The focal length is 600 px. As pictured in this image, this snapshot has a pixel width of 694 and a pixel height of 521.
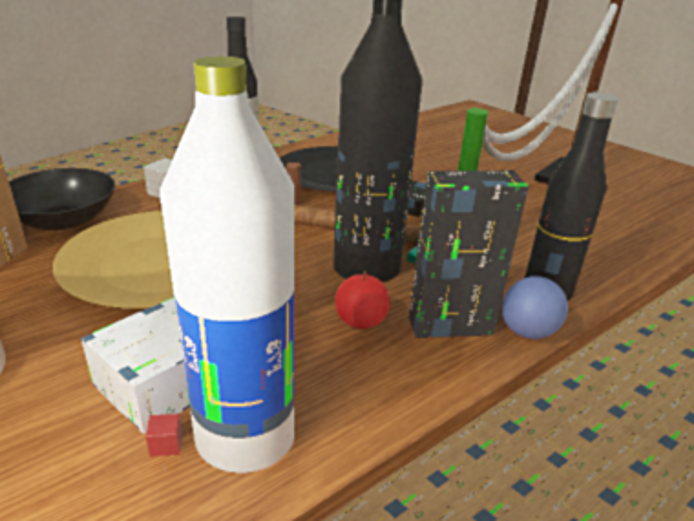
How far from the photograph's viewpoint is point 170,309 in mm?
581

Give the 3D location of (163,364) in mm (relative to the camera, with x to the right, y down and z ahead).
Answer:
(-160, 91, 509)

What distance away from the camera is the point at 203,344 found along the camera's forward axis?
42.1 centimetres

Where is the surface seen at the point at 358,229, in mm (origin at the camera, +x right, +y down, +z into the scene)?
(12, -34, 716)

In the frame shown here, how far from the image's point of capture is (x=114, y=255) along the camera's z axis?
0.774 meters

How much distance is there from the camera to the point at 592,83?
3.272 feet

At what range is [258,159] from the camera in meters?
0.377

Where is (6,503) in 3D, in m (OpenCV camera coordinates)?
(-0.266, 0.189, 0.441)

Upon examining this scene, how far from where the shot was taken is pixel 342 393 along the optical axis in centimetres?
57.3

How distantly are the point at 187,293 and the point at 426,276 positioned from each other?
11.19 inches

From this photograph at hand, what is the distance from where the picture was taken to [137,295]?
0.689 m

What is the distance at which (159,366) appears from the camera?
0.506 metres

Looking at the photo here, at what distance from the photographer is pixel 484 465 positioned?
167.4cm
